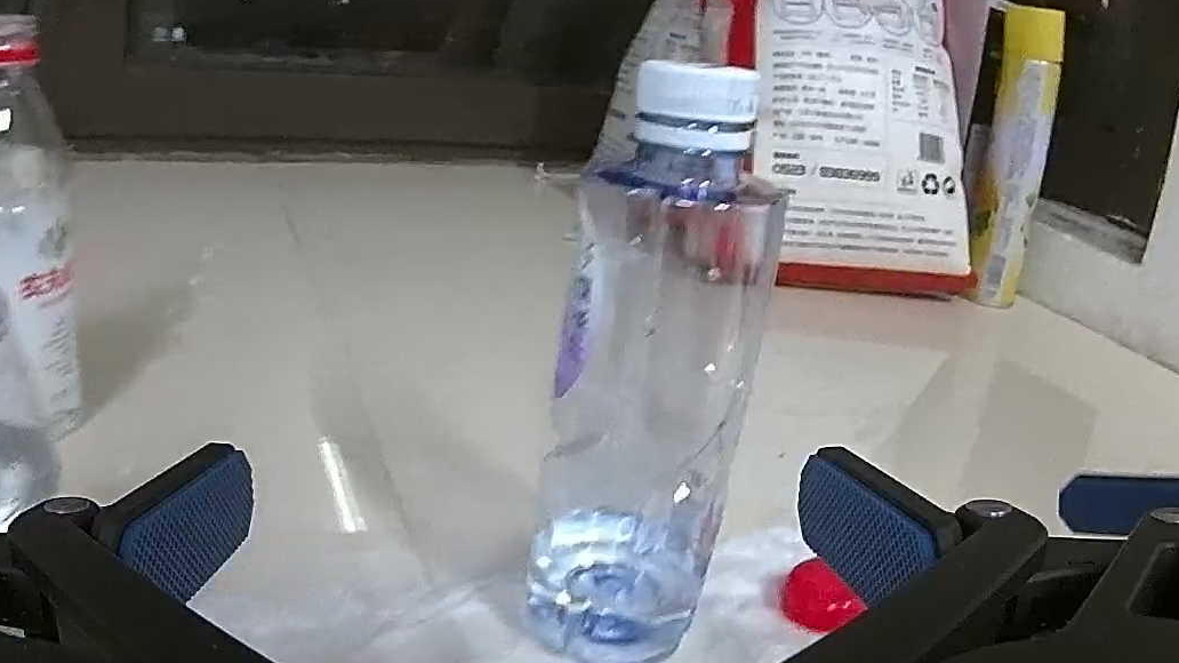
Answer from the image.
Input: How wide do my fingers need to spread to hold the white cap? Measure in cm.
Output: About 2.1 cm, judging by the image.
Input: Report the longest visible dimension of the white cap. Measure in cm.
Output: I'd guess 3.2 cm.
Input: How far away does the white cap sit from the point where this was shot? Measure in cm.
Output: It's about 20.9 cm away.
